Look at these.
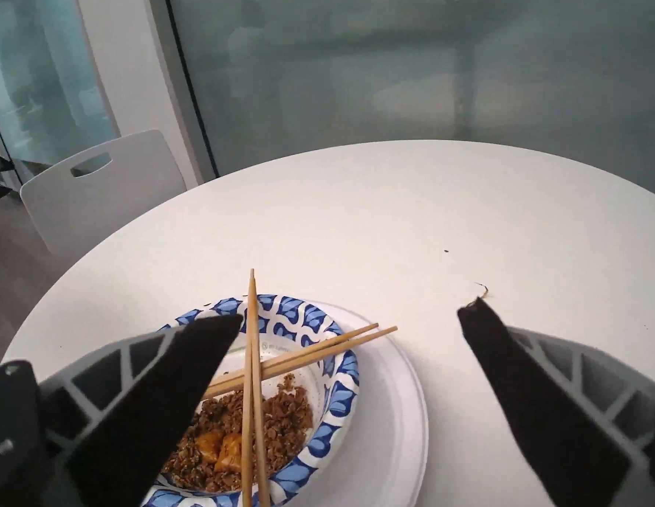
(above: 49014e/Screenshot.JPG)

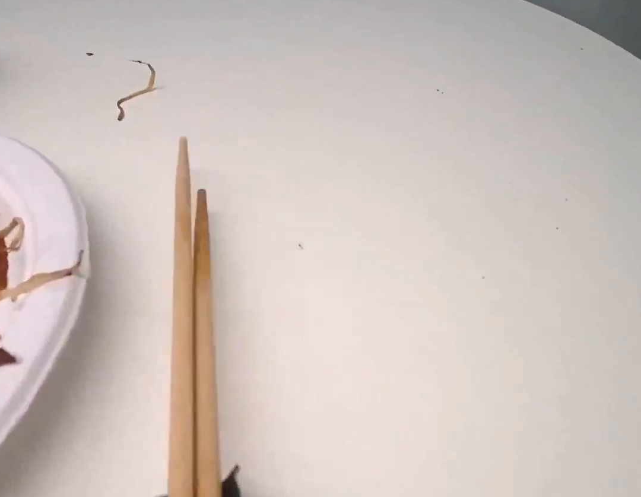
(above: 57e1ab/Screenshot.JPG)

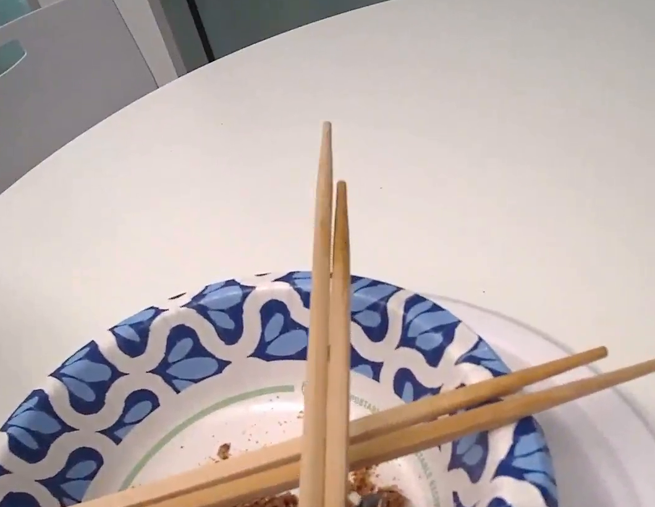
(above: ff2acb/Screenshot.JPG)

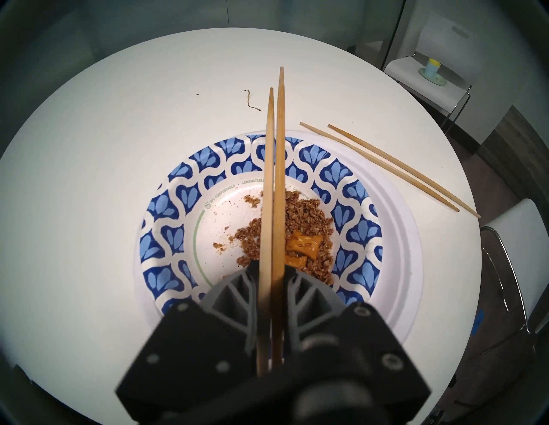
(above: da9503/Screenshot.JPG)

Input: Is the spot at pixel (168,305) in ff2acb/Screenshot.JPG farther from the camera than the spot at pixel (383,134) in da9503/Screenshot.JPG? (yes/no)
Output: No.
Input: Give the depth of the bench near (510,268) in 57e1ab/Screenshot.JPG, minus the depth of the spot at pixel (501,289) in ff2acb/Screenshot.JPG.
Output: -8.7 cm.
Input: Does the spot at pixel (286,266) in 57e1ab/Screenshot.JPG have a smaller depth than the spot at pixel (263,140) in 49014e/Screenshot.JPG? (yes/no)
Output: Yes.
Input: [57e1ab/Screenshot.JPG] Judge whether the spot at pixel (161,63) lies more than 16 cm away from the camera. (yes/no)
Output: Yes.
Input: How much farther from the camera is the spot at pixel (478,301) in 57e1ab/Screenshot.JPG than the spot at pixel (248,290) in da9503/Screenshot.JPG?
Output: 8.5 cm.
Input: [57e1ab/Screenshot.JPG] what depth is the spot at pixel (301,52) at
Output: Approx. 36.5 cm.
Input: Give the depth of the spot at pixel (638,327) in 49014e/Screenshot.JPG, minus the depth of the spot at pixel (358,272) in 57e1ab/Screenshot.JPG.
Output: 9.1 cm.
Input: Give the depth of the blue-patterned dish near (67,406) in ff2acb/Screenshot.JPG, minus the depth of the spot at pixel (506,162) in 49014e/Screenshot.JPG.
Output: -39.7 cm.
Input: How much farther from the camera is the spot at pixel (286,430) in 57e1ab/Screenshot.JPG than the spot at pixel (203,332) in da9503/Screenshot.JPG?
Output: 7.0 cm.
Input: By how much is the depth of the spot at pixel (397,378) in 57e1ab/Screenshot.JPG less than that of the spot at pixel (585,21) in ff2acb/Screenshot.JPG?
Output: 37.1 cm.
